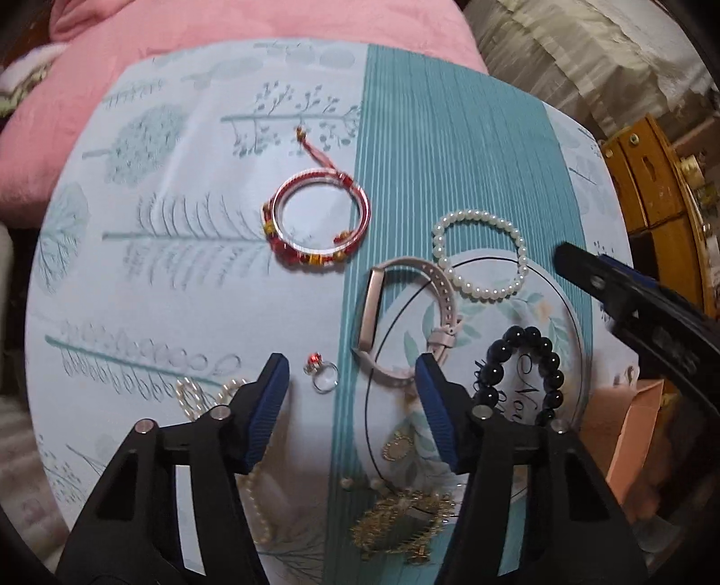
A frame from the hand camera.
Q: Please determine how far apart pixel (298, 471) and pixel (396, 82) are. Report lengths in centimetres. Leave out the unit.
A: 30.7
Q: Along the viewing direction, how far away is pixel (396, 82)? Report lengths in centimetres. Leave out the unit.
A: 20.0
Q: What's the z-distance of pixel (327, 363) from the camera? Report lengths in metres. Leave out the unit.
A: 0.147
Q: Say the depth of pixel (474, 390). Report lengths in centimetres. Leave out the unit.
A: 15.6
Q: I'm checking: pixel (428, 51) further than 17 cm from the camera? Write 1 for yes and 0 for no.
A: 1
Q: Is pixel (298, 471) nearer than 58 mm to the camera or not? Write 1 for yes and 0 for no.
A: 0
